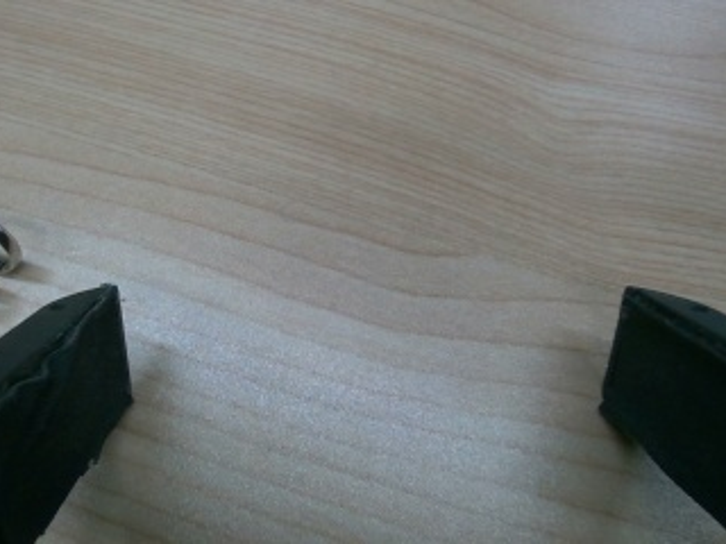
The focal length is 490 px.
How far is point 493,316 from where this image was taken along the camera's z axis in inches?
4.25

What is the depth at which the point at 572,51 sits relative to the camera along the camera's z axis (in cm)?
14.7

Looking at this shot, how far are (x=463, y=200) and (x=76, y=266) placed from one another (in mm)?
91

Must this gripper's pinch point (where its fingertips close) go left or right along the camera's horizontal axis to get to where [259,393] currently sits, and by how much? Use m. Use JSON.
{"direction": "left", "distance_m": 0.020}

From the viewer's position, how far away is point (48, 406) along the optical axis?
0.197 ft

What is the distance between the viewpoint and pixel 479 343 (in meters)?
0.105

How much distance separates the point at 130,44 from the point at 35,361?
11.3 cm

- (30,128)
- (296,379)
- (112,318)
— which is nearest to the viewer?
(112,318)

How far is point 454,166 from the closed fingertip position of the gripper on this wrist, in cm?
4.2

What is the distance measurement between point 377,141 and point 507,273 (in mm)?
46

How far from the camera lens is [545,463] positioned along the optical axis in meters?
0.095

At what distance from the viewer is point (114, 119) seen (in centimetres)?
12.4

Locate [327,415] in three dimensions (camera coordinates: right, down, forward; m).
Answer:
(-0.007, 0.028, 0.095)

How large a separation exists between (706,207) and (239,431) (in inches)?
4.74

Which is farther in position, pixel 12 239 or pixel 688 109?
pixel 688 109

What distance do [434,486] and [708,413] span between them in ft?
0.146

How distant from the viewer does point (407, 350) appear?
103 mm

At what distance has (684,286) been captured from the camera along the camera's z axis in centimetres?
11.6

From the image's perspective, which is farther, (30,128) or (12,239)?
(30,128)

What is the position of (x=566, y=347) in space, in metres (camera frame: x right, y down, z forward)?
(0.042, 0.016, 0.106)

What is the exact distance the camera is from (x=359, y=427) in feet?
0.311

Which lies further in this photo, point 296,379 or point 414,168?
point 414,168

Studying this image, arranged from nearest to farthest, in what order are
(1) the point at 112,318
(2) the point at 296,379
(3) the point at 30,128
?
(1) the point at 112,318 < (2) the point at 296,379 < (3) the point at 30,128

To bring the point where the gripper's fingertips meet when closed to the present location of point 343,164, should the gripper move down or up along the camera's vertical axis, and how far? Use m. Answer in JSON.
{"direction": "up", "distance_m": 0.033}

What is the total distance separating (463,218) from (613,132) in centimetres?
5.0

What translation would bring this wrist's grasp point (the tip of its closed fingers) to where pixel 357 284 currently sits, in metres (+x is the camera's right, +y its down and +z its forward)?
(-0.001, -0.004, -0.004)

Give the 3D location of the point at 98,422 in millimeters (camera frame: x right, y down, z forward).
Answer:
(-40, 23, 72)
